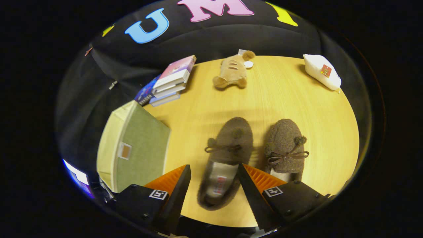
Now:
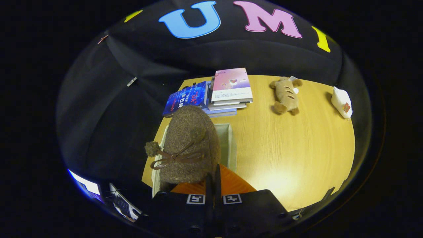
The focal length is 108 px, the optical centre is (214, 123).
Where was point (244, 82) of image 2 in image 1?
[183, 66]
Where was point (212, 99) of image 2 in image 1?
[154, 87]
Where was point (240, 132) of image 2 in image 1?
[177, 114]
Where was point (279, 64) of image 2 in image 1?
[236, 45]
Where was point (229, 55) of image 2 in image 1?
[184, 47]
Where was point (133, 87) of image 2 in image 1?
[114, 89]
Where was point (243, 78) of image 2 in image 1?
[185, 63]
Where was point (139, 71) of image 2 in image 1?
[119, 75]
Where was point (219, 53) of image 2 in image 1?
[175, 48]
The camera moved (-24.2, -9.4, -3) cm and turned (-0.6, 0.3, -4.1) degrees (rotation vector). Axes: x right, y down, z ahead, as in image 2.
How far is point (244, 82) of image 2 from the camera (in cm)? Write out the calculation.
Match in image 1: (183, 66)
Lens distortion: too large to triangulate
Depth: about 43.0 cm
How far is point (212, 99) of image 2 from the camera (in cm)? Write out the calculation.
Match in image 1: (154, 87)
Lens distortion: too large to triangulate
Depth: about 41.8 cm
